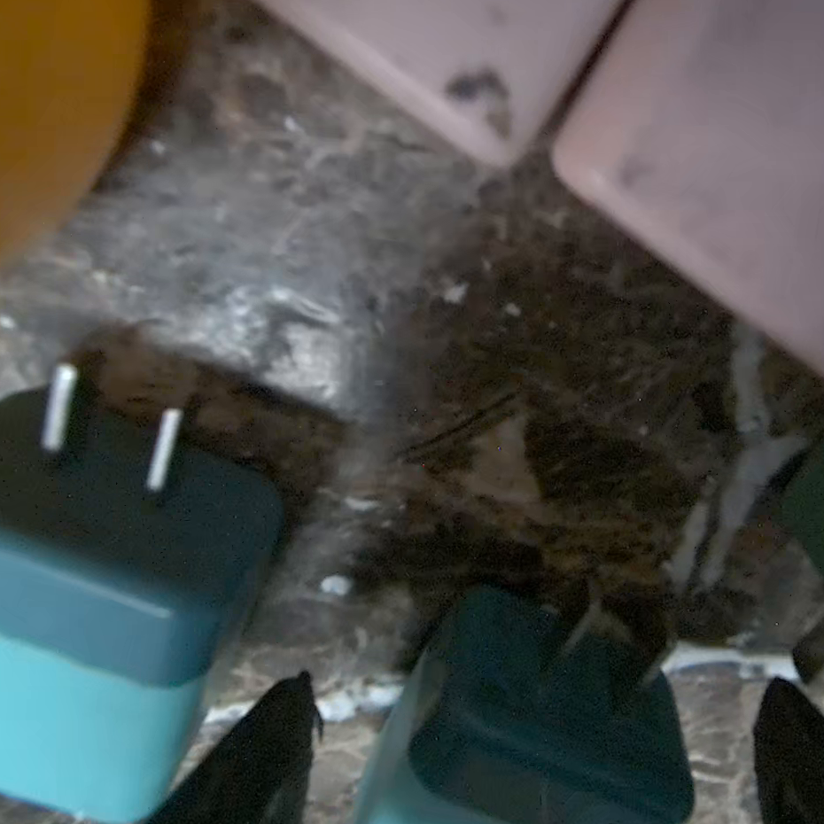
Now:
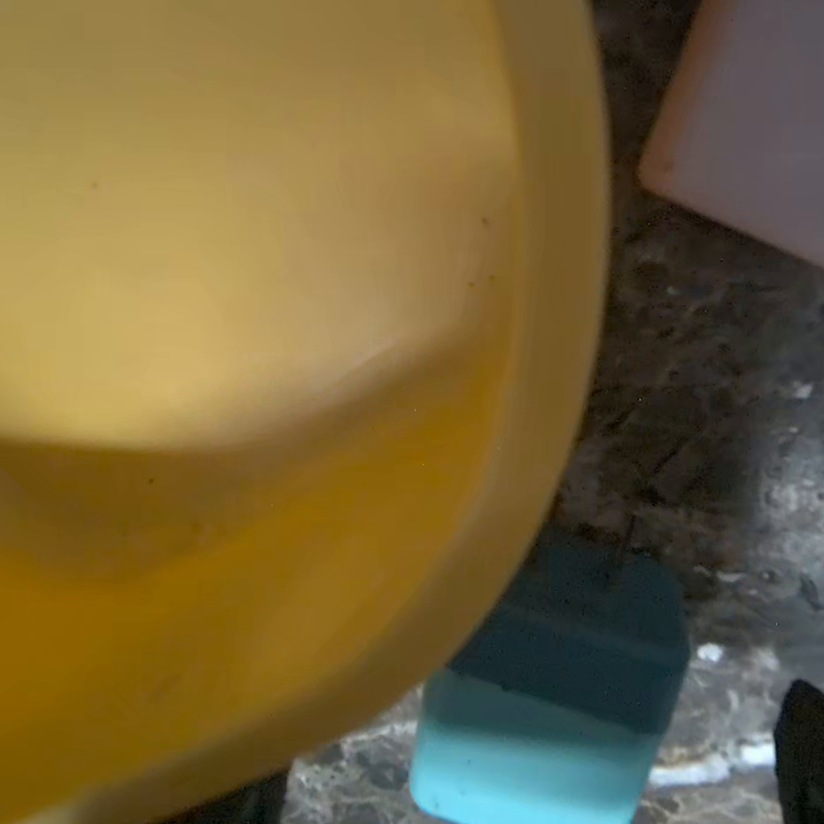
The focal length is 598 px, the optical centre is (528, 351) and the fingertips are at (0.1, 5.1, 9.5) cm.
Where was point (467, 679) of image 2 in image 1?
out of view
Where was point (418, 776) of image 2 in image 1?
out of view
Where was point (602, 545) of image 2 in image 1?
[197, 448]
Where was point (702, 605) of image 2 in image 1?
[326, 532]
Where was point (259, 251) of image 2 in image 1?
out of view
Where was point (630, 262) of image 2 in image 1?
[233, 69]
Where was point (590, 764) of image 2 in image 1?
[92, 708]
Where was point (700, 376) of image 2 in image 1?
[328, 250]
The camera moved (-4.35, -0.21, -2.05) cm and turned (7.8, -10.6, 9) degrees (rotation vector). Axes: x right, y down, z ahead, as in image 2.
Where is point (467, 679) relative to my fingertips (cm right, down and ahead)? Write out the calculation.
Same point in image 1: out of view, so can't triangulate
Estimated depth ≈ 9.7 cm
Right of the camera ≈ -1.0 cm
Down from the camera ≈ 4.9 cm
Offset = (right, down, depth) − fingertips = (-1.0, 4.9, 9.7) − (0.1, 5.1, 9.5) = (-1.1, -0.2, 0.2) cm
Would closing now pinch that exact spot? yes
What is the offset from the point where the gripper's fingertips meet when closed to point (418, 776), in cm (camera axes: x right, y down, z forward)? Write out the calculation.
Same point in image 1: out of view, so can't triangulate
Estimated depth ≈ 10.5 cm
Right of the camera ≈ -1.9 cm
Down from the camera ≈ 7.0 cm
Offset = (right, down, depth) − fingertips = (-1.9, 7.0, 10.5) − (0.1, 5.1, 9.5) = (-2.0, 1.9, 1.0) cm
Would closing now pinch that exact spot? no
